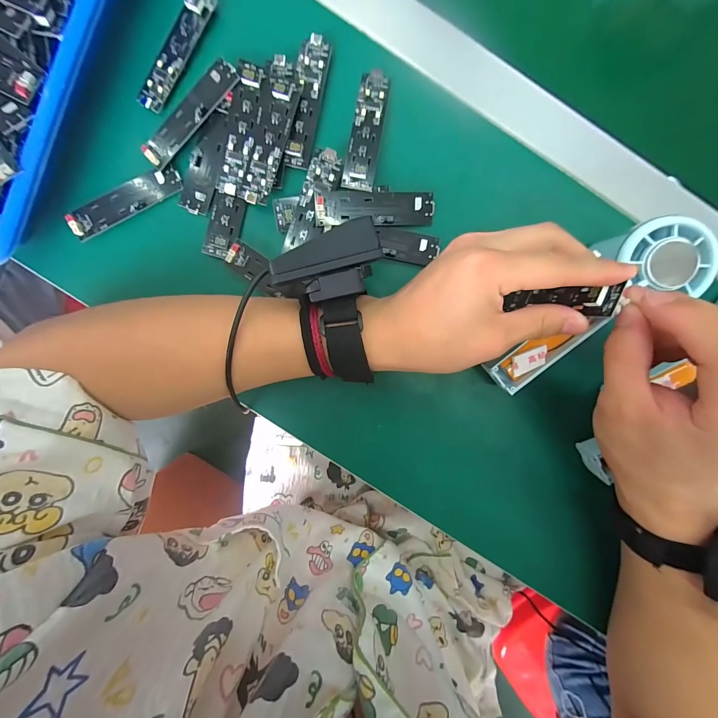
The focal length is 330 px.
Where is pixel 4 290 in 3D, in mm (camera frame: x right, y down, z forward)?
(-487, -94, 451)

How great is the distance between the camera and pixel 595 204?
0.831 ft

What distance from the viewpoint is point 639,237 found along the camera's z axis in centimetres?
20.5

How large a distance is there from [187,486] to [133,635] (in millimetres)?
1006

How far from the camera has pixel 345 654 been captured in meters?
0.217

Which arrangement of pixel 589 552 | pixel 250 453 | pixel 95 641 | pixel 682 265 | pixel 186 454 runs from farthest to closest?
pixel 186 454
pixel 250 453
pixel 589 552
pixel 682 265
pixel 95 641

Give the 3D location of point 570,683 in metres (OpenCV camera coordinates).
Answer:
(0.330, 0.506, 0.511)

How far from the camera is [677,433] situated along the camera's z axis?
163 millimetres

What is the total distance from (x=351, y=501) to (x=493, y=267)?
39.5 cm

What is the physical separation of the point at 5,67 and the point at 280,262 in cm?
24.2

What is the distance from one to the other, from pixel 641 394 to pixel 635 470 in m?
0.050

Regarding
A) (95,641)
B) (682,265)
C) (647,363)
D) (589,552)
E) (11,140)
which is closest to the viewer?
(95,641)

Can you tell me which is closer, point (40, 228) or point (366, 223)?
point (366, 223)

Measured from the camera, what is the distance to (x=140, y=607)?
0.539ft

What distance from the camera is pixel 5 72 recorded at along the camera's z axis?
0.737ft

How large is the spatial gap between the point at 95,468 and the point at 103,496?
15 mm

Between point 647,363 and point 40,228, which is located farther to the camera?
point 40,228

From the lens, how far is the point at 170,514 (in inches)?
38.99

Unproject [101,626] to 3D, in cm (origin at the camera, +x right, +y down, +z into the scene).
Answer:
(-11.2, 11.7, 14.3)

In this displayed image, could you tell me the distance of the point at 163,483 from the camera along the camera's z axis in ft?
3.199

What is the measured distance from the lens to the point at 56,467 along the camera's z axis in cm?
16.8

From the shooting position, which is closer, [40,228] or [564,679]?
[40,228]

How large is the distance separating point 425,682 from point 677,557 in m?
0.189
